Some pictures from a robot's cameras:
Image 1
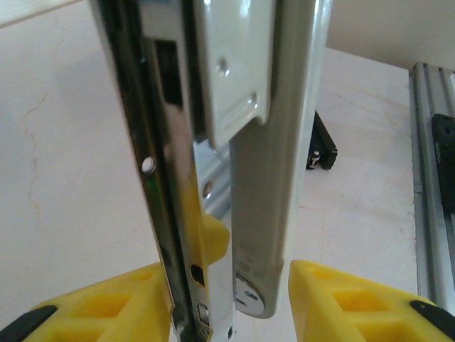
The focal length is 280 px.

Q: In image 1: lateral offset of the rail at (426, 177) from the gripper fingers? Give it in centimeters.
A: 25 cm to the right.
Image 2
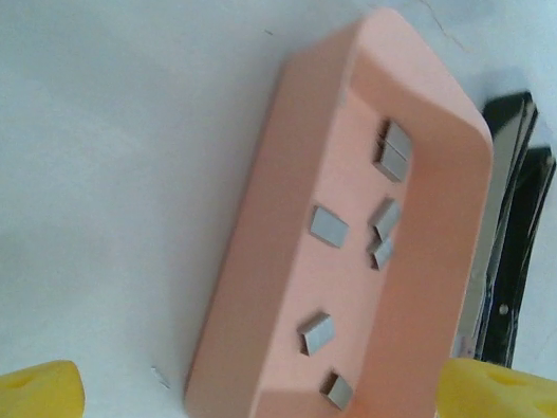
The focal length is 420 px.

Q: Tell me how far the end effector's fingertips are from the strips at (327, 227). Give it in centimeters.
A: Distance is 11 cm.
